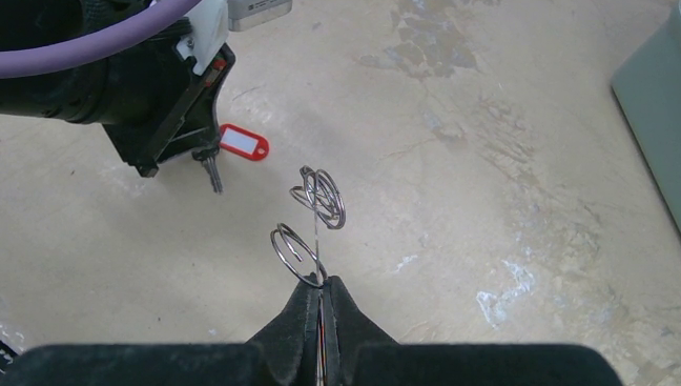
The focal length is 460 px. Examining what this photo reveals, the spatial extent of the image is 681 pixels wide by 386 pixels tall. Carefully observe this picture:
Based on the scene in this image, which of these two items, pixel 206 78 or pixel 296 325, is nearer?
pixel 296 325

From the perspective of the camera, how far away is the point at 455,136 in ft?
1.39

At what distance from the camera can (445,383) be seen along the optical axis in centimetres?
3.3

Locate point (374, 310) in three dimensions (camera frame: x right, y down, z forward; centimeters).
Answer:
(2.7, 9.5, 36.8)

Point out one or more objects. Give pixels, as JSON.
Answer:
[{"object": "split ring", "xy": [277, 243]}]

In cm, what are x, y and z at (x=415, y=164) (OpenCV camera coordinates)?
(6.6, -2.5, 40.9)

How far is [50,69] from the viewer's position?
0.15m

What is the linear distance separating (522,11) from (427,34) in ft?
0.36

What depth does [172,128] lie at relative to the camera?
282 millimetres

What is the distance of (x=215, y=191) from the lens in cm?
37.8

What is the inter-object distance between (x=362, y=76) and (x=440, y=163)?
109 millimetres

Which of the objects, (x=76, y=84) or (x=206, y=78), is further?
(x=206, y=78)

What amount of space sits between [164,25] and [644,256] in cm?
43.5

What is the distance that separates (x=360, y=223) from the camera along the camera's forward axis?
1.270 feet

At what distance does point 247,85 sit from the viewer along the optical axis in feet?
1.34

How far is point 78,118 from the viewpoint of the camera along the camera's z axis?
9.46 inches

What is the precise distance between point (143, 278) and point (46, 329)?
3.06 inches

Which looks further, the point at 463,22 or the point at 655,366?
the point at 463,22
